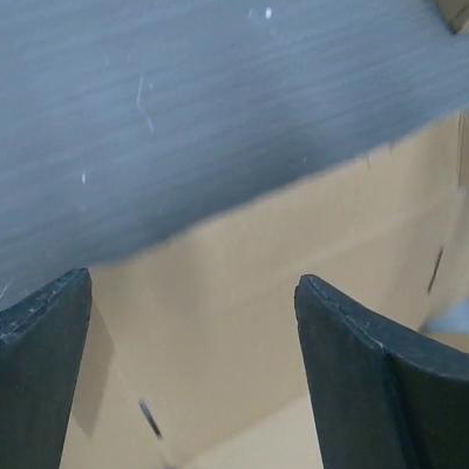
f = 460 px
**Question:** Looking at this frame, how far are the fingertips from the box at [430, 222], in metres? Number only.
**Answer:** 0.245

